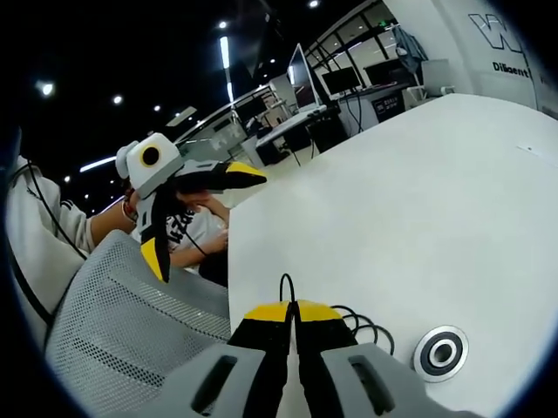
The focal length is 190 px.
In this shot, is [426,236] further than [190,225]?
No

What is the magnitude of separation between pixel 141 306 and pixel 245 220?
0.281 metres

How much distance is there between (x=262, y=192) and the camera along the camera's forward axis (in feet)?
1.590

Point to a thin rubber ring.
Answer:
(287, 288)

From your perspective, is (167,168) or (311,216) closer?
(167,168)

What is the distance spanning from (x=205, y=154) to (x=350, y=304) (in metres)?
5.687

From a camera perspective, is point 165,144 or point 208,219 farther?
point 208,219

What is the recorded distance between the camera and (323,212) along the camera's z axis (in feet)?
0.922

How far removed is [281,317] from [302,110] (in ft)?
2.614

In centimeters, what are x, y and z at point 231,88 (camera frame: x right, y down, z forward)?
(-149.3, -334.4, 391.7)

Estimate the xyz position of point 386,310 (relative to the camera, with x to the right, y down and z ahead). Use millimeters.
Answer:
(82, 80, 122)

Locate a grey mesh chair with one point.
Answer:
(114, 323)

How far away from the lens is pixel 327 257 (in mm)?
205

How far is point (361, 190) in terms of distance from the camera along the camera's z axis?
27.6 cm

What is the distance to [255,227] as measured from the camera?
347 millimetres

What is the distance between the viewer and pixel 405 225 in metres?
0.179

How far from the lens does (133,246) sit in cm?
17.9

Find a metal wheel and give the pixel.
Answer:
[442, 353]

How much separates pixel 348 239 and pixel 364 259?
0.125 feet

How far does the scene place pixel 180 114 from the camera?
12.027 ft
